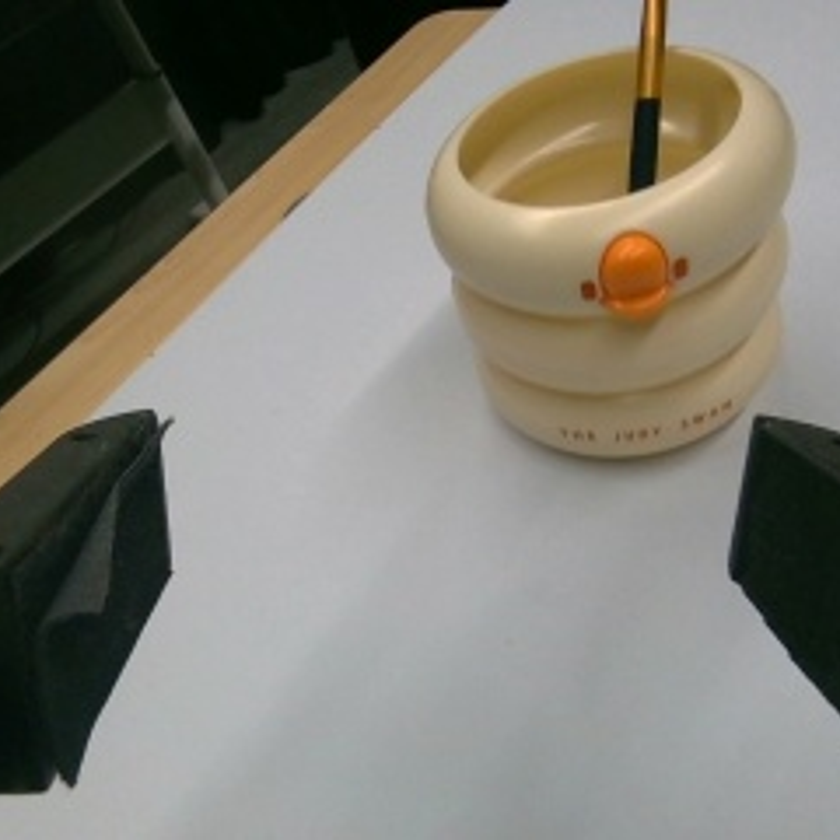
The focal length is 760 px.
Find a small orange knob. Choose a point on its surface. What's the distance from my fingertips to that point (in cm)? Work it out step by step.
Where the fingertips would meet: at (439, 471), depth ≈ 11.4 cm
Small orange knob: at (635, 285), depth ≈ 18.9 cm
Ahead = object depth − fingertip depth = 18.9 − 11.4 = 7.5 cm
Right of the fingertips ≈ 5.5 cm
Down from the fingertips ≈ -4.1 cm
Straight-line distance = √(ahead² + right² + down²) = √(7.5² + 5.5² + (-4.1)²) = 10.2 cm
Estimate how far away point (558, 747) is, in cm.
20.6
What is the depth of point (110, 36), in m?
1.649
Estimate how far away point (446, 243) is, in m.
0.221
